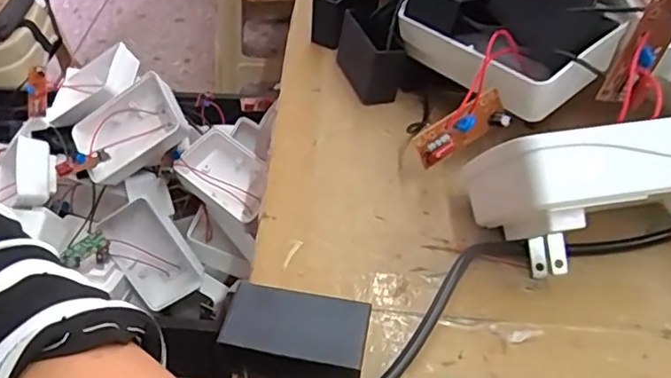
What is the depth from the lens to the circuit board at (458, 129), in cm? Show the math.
Opposite edges: (417, 153), (501, 103)
Physical span across the line of sight ≈ 4.3 cm
Span in the image = √((501 − 417)² + (153 − 103)²) = 98 px
Focal length ≈ 590 px
Depth = focal length × physical span / span in the image = 590 × 4.3 / 98 = 25.9 cm
